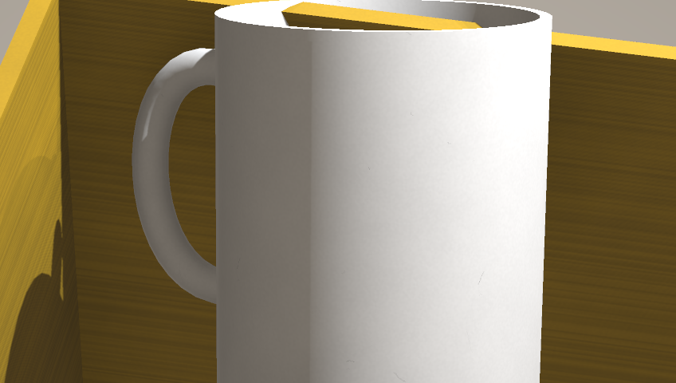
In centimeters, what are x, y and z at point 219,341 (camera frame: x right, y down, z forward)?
(-3.0, 3.8, 42.8)

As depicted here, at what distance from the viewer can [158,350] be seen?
0.54 m

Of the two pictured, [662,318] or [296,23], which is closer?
[296,23]

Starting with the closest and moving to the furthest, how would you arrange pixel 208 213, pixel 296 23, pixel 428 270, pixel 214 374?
pixel 428 270
pixel 296 23
pixel 208 213
pixel 214 374

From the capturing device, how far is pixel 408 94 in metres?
0.38

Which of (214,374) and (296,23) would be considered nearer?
(296,23)

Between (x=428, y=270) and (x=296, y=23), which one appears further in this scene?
(x=296, y=23)

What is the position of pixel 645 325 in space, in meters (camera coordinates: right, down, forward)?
(0.092, 0.040, 0.510)

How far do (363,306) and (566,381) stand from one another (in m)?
0.15

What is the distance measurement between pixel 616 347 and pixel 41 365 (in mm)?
173

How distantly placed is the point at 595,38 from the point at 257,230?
110mm

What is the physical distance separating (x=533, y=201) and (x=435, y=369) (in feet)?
0.16

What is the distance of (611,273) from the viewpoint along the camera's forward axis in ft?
1.63

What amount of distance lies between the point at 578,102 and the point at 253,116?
0.10m

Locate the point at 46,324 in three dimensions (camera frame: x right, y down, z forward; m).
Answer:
(-0.084, 0.038, 0.492)

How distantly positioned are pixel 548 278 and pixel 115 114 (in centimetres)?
13.5

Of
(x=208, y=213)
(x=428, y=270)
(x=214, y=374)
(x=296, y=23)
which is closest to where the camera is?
(x=428, y=270)

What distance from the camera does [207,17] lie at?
1.490 ft

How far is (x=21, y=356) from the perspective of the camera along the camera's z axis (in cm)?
46.6

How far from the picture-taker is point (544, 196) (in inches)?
16.52

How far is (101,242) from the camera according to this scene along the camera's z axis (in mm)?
515

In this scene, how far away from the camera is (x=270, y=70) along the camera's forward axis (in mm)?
392

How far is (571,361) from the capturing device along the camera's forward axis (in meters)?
0.52
